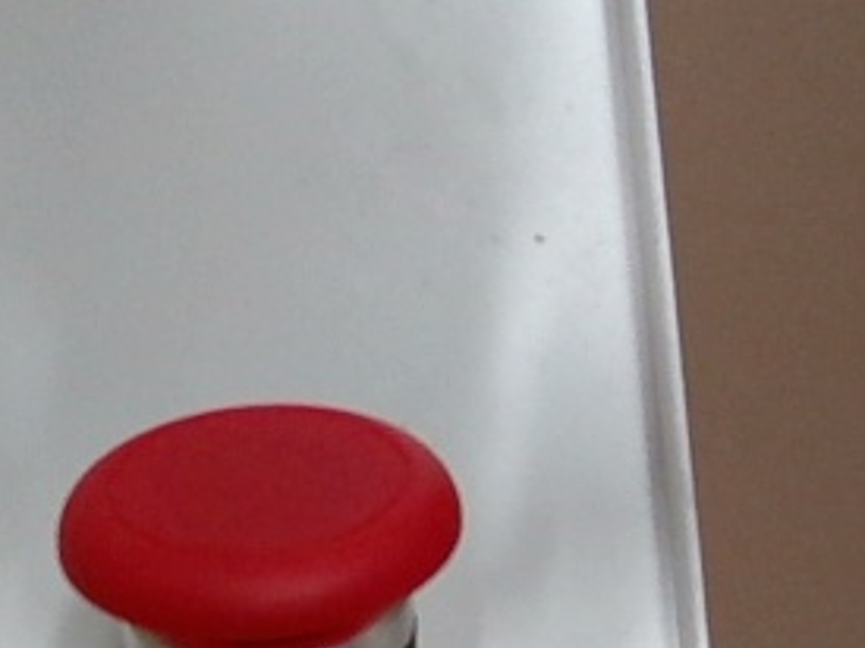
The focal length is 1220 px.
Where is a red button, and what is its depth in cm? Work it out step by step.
Pixel: (253, 533)
Opposite edges: (61, 557), (457, 507)
Size in the image = √((457 - 61)² + (557 - 507)²) = 399 px
True size ≈ 3.8 cm
Depth = focal length · true size / size in the image = 1220 · 3.8 / 399 = 11.6 cm
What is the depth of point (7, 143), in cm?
17.5
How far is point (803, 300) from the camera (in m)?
0.33
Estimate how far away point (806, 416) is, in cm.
33.0
